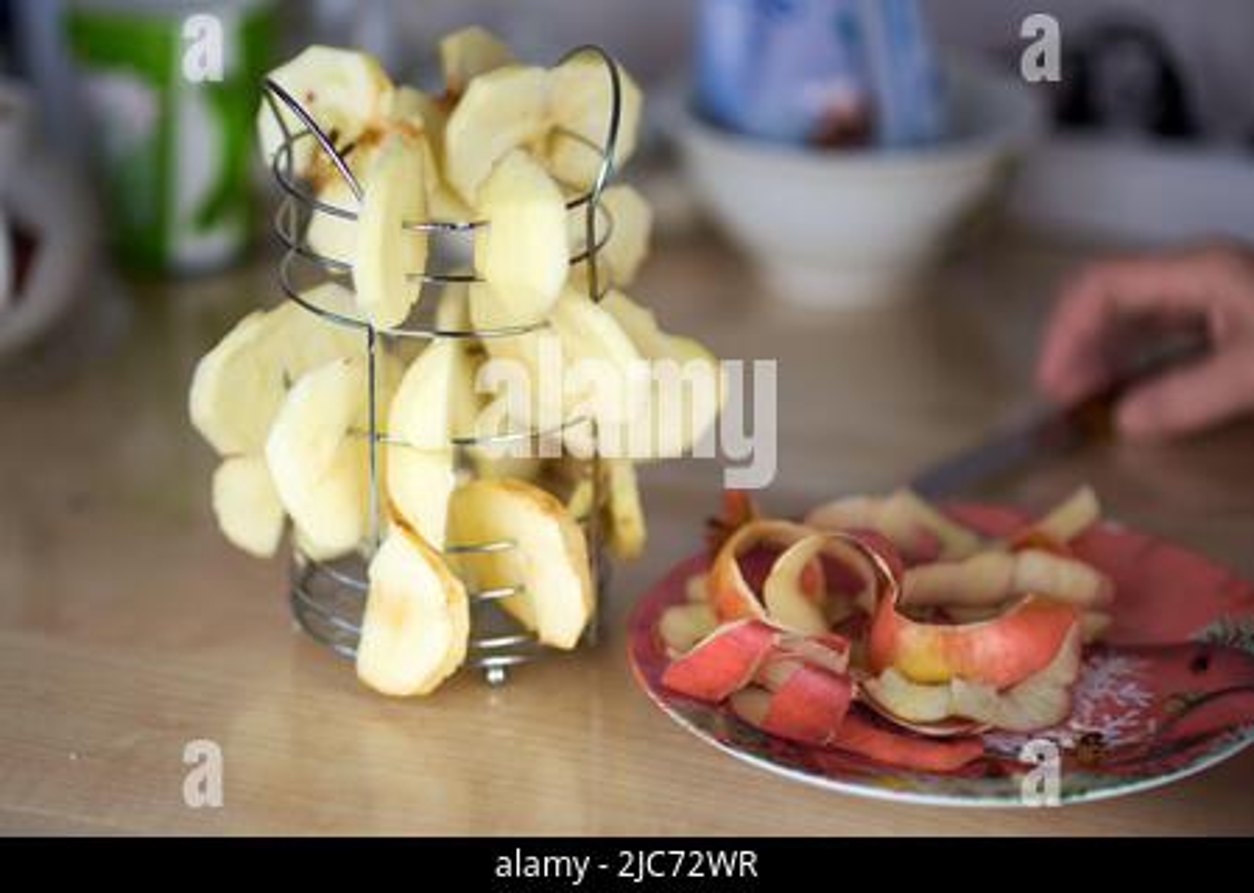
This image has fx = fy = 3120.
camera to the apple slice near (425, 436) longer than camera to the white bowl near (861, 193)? no
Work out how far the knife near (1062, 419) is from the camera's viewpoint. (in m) 1.156 m
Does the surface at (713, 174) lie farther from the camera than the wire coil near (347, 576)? yes
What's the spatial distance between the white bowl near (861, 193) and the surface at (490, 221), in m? 0.338 m
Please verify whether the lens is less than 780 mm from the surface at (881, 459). no
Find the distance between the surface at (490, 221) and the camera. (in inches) 35.5 in
